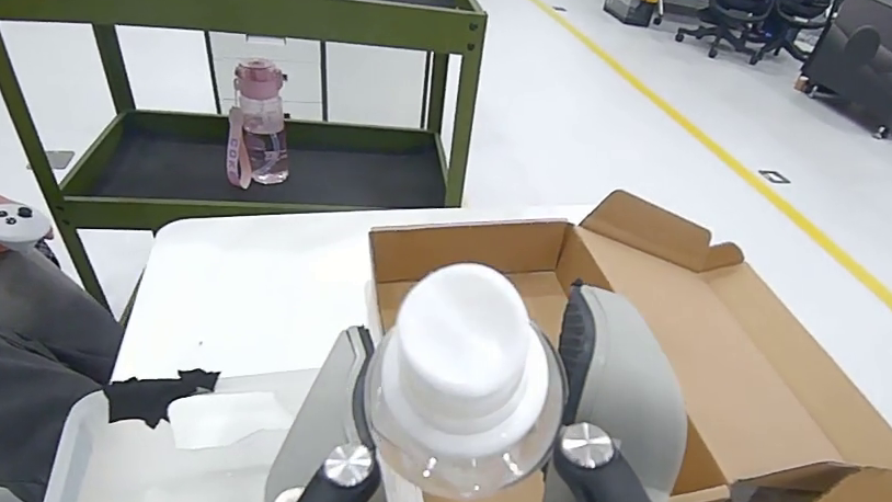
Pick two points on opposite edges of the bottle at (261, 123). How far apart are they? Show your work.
Actual span ≈ 22.1 cm
Opposite edges: (258, 59), (264, 184)
Apparent span = √((264 - 258)² + (184 - 59)²) = 125 px
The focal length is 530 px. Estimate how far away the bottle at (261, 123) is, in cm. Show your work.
Depth = focal length · actual span / apparent span = 530 · 22.1 / 125 = 93.7 cm
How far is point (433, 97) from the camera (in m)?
1.13
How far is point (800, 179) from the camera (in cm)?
230.9
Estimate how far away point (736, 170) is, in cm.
229.2
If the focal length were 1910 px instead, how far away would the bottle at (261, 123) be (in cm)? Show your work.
Depth = focal length · actual span / apparent span = 1910 · 22.1 / 125 = 337.7 cm
